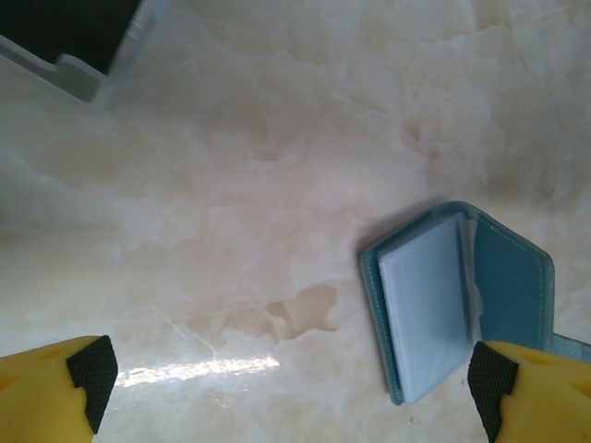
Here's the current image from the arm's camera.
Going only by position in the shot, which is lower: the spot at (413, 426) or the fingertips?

the spot at (413, 426)

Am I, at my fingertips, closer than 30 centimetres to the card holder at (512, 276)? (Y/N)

Y

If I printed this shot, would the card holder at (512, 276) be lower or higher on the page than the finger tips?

higher

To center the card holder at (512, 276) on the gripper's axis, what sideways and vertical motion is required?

right by 11.1 centimetres / down by 3.2 centimetres

